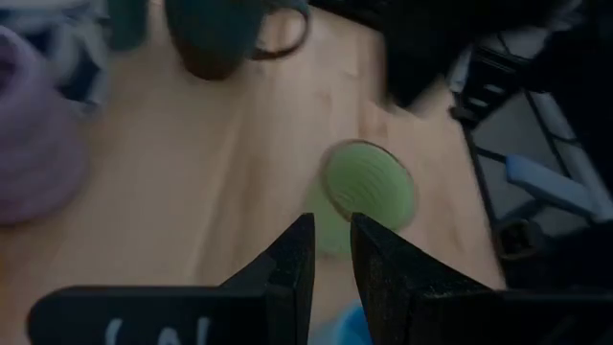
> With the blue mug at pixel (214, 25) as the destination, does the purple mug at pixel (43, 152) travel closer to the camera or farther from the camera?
Farther
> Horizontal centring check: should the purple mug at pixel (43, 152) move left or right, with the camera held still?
Right
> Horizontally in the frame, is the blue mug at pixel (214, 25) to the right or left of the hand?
Left
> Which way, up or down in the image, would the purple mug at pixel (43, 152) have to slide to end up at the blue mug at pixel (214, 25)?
Up
